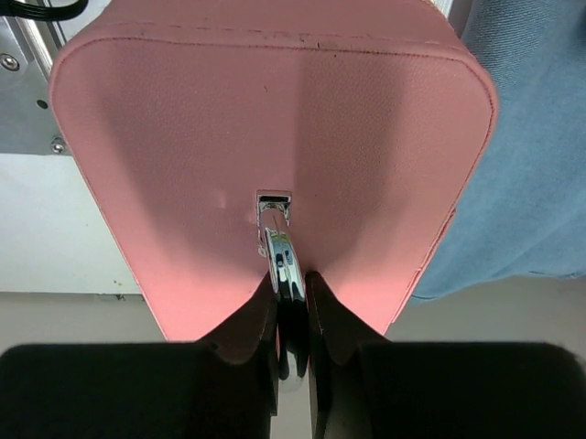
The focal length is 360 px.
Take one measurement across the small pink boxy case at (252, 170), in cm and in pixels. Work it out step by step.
Physical size ≈ 12.0 cm
Edge pixels: (80, 170), (472, 170)
Size in the image = 472 - 80 = 392 px
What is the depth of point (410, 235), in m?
0.135
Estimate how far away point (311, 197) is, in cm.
12.0
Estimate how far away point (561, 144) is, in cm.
22.4
